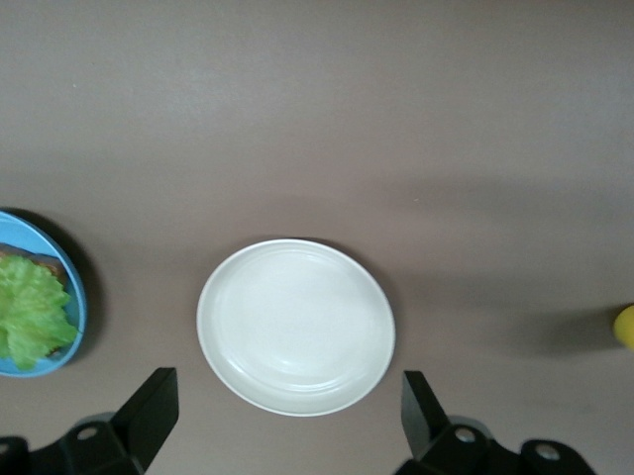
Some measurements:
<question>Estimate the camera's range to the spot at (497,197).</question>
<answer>~35.0 cm</answer>
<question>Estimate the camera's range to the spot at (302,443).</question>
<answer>~45.0 cm</answer>
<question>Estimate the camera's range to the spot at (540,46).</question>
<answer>~31.5 cm</answer>
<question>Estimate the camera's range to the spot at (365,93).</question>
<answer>~34.0 cm</answer>
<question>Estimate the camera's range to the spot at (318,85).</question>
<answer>~34.3 cm</answer>
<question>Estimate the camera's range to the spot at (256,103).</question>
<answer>~35.3 cm</answer>
